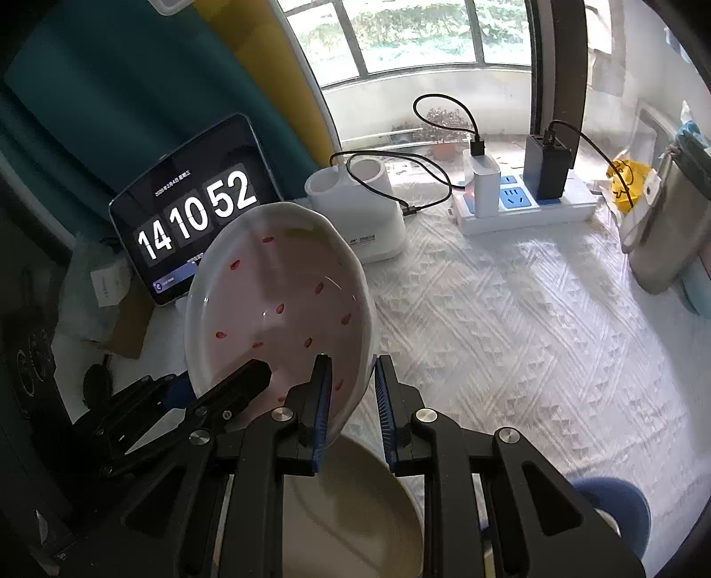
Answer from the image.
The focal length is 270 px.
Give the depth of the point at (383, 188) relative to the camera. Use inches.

About 10.6 inches

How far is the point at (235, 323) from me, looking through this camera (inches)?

About 6.3 inches

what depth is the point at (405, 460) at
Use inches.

About 2.6 inches

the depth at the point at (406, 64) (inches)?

About 49.1 inches

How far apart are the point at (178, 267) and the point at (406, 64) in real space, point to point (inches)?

About 69.2 inches

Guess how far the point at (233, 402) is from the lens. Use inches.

About 4.6 inches

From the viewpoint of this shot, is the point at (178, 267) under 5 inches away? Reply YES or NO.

NO

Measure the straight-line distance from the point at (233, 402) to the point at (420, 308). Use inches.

About 7.2 inches

